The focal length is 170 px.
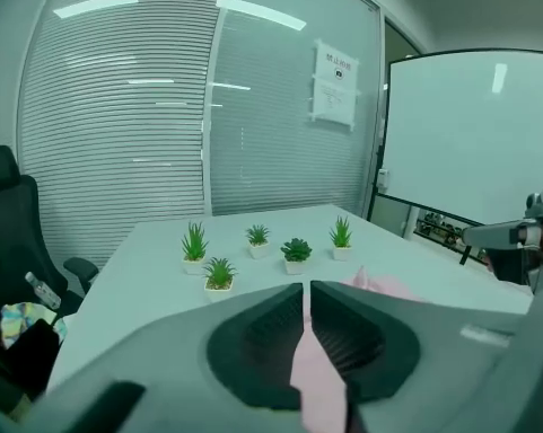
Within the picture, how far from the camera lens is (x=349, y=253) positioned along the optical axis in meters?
0.454

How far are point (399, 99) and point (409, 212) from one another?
1.433m

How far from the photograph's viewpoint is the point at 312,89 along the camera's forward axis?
2.514 feet

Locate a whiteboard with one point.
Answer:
[488,135]

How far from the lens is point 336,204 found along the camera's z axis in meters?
1.111

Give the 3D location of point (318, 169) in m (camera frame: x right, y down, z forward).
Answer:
(0.280, -0.281, 0.965)

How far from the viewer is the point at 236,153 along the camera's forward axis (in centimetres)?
78.4

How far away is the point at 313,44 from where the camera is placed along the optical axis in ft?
2.151

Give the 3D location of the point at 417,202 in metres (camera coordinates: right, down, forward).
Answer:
(0.807, -0.065, 0.742)

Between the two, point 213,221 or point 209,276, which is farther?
point 213,221

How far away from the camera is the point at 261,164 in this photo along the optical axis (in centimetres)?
84.2

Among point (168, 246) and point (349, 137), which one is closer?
point (168, 246)

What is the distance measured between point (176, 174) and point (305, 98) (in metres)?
0.748

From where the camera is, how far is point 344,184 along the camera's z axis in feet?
3.532

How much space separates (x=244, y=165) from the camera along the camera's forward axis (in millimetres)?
817

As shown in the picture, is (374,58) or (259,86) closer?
(259,86)

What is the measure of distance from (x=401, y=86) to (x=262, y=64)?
81.4cm

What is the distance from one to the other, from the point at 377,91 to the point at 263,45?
2.826 ft
